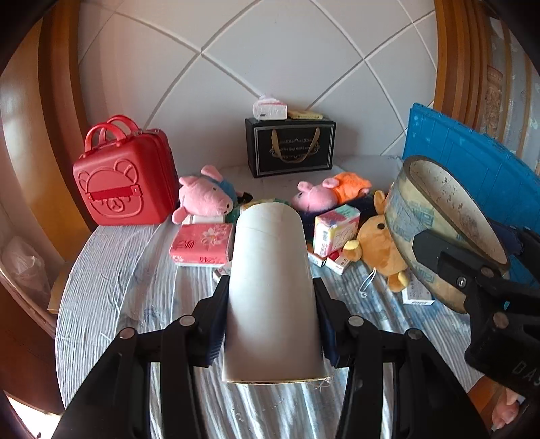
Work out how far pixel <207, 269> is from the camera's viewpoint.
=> Approximately 38.0 cm.
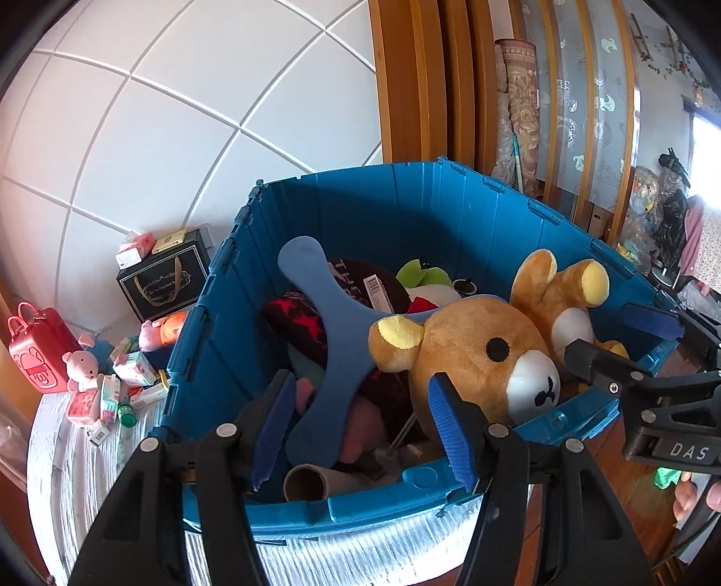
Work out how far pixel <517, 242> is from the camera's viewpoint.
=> Approximately 34.0 cm.
